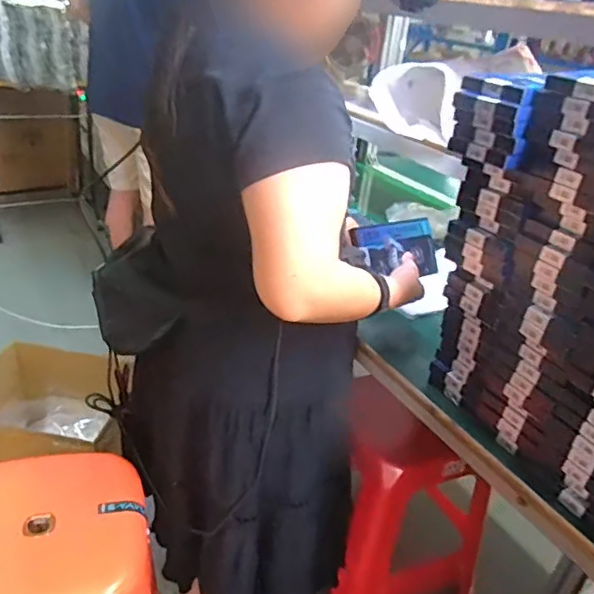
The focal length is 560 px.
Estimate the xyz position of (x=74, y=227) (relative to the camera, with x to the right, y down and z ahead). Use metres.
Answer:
(-1.093, -0.339, 2.744)

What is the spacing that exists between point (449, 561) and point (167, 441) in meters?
0.769

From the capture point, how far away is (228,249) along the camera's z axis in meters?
0.668

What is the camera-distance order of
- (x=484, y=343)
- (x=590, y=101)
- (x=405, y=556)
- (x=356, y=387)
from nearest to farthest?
1. (x=590, y=101)
2. (x=484, y=343)
3. (x=356, y=387)
4. (x=405, y=556)

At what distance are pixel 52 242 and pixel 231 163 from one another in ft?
7.791

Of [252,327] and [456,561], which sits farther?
[456,561]

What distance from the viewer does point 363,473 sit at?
106.6cm

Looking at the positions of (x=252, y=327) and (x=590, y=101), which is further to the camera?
(x=252, y=327)

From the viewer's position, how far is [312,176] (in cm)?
60.6

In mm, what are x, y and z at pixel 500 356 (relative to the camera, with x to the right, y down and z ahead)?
(246, 72, 676)

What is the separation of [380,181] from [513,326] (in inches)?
43.66

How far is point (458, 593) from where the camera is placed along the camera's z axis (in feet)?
4.040

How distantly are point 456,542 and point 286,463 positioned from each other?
0.687 metres

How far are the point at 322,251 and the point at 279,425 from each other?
0.278m

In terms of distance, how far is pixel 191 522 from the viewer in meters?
0.899

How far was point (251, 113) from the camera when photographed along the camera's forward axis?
575 mm

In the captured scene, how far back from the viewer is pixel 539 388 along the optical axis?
0.634 m

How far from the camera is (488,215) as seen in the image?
0.671 m

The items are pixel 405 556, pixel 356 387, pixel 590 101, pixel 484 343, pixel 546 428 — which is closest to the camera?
pixel 590 101

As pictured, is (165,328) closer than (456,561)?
Yes

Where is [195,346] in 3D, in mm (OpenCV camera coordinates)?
(-139, 67, 765)

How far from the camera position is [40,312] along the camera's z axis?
267.2 cm

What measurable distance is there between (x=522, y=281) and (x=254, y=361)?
0.349m
